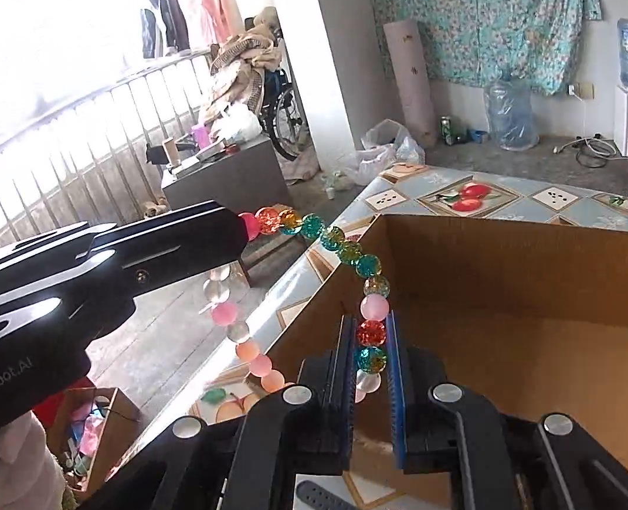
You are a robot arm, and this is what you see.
The difference in camera distance, the spot at pixel 507,140 minus the spot at pixel 394,474, is 4.9 ft.
The distance from the spot at pixel 594,141 to the spot at pixel 512,26 is 2.7 ft.
The spot at pixel 511,75 is at a depth of 5.2 ft.
The camera's distance to the spot at pixel 512,26 is greater than its distance to the spot at pixel 281,347 by 4.0 ft.
From the spot at pixel 511,75 to the spot at pixel 394,474 it is 6.7 ft.
distance from the spot at pixel 281,347 to the spot at pixel 295,61 is roughly 6.3 ft
The spot at pixel 295,61 appears at a camera distance of 5.9 ft.
